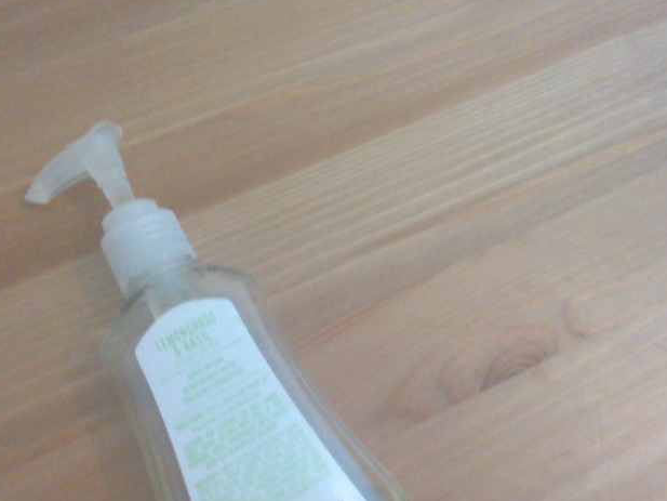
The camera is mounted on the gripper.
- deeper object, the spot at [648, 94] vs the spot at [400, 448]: the spot at [648, 94]
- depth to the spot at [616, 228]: 259mm
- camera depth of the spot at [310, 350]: 236mm
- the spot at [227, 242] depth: 254mm
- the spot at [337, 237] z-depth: 255mm
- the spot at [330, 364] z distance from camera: 234mm
